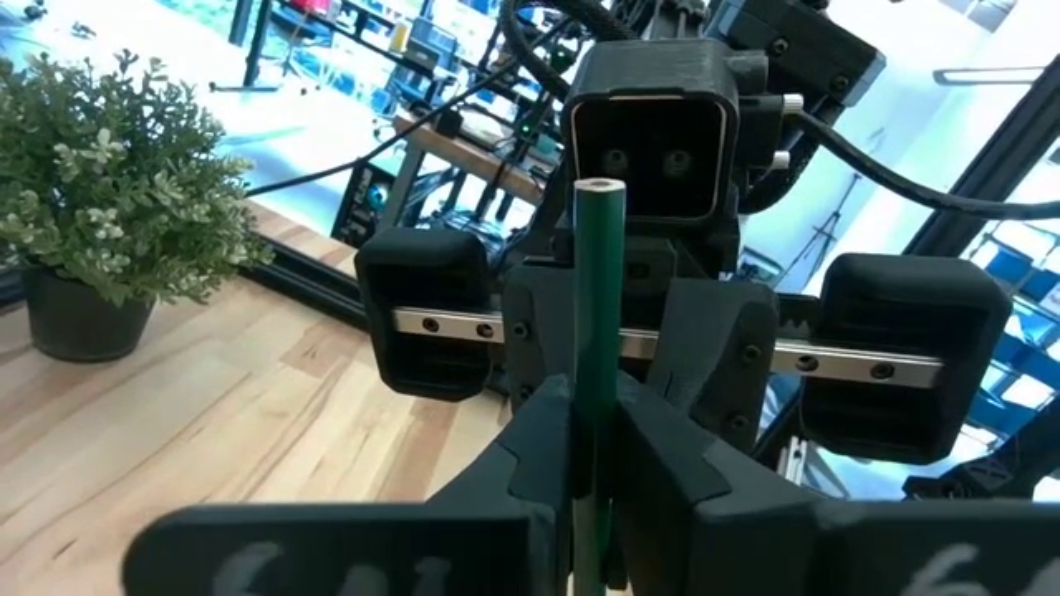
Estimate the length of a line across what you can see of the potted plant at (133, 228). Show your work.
Real span ≈ 21.5 cm
Opposite edges: (126, 52), (138, 341)
Span in the image = √((138 - 126)² + (341 - 52)²) = 289 px
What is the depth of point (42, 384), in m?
0.371
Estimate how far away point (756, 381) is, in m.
0.148
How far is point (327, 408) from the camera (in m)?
0.481
